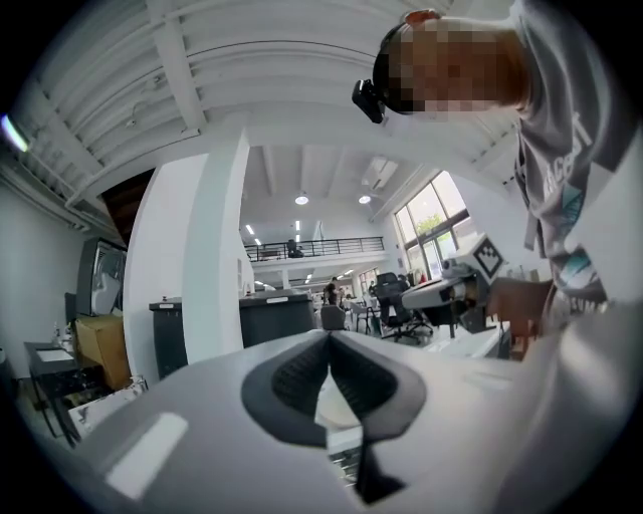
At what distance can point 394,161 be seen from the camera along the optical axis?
446.0 cm

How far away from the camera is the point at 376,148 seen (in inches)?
51.56

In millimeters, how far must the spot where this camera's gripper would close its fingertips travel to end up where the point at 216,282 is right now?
705

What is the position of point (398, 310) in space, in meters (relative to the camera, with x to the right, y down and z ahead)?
(1.100, 0.780, 2.086)

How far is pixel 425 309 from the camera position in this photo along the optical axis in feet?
0.794

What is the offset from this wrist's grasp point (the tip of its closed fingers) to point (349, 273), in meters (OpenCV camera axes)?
(1.134, 0.644, 6.984)

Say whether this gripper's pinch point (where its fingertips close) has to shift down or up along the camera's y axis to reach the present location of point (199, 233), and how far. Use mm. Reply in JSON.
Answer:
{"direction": "up", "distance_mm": 182}

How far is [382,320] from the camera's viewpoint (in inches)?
88.34

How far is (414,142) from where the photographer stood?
133.5 centimetres

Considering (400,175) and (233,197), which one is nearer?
(233,197)

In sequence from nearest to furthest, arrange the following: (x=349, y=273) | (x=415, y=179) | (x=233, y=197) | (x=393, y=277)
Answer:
(x=233, y=197)
(x=393, y=277)
(x=415, y=179)
(x=349, y=273)

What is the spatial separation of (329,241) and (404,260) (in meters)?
3.335

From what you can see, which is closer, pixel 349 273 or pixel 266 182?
pixel 266 182

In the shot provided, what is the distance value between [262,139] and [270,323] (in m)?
1.479

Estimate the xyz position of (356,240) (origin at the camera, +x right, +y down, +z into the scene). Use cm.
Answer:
(140.2, -83.2, 670.8)

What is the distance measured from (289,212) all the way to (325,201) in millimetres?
1689

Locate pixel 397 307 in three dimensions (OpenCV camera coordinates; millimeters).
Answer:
(1085, 735, 2097)

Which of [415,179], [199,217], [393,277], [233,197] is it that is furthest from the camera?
[415,179]

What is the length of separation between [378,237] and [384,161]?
342.7 centimetres

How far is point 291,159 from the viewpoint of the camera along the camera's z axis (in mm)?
4694

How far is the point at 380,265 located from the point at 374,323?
438.2 centimetres

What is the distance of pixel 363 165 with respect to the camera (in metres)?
4.972

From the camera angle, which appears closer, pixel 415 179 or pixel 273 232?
pixel 415 179

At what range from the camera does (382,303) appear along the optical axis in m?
2.293

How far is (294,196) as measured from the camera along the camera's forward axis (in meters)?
6.347

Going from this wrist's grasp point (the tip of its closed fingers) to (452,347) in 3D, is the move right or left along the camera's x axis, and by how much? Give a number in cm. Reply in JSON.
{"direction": "right", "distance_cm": 87.4}

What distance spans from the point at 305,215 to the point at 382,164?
3700 millimetres
